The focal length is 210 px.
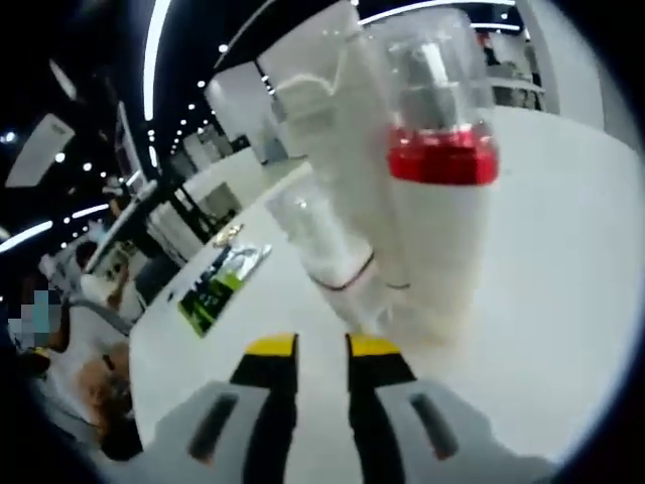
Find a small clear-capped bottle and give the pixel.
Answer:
[320,247]

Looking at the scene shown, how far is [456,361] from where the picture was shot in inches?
3.89

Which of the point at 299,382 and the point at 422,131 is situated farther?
the point at 299,382

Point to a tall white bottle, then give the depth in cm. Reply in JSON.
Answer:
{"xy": [328, 131], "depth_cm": 7.8}

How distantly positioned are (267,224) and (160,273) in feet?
5.461

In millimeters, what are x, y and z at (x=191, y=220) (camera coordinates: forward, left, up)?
(603, 434, 68)

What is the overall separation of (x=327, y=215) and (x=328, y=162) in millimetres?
25

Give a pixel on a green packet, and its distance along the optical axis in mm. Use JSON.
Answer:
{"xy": [222, 277], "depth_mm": 278}

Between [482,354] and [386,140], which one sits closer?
[386,140]

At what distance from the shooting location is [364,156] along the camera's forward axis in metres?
0.076

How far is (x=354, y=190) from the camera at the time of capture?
90 millimetres

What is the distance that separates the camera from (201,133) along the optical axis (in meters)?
4.151

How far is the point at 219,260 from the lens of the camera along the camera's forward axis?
0.322 m

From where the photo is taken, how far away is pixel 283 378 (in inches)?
2.65

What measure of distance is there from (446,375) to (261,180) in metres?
2.013

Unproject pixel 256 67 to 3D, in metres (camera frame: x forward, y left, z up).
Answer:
(3.264, 1.445, 3.784)

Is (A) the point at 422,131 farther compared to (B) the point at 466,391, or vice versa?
(B) the point at 466,391

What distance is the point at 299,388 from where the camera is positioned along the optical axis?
128mm

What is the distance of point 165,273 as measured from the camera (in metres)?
1.464

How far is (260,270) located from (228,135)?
486.8 centimetres
